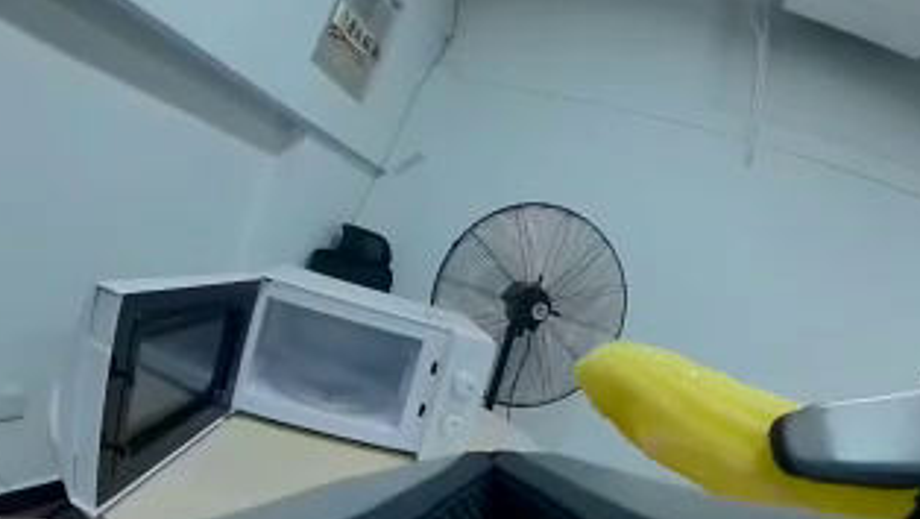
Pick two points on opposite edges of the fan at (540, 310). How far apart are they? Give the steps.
True size: about 68.1 cm
Endpoints: (492, 216), (572, 372)
Size in pixels = sqrt((572 - 492)^2 + (372 - 216)^2) = 175 px
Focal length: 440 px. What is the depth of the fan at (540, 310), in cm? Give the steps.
Depth = focal length * true size / size in pixels = 440 * 68.1 / 175 = 171.2 cm
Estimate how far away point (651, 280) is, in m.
2.048
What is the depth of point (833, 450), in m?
0.118
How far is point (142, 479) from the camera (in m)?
0.421
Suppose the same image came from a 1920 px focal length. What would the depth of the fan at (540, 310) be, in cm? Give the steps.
Depth = focal length * true size / size in pixels = 1920 * 68.1 / 175 = 747.2 cm
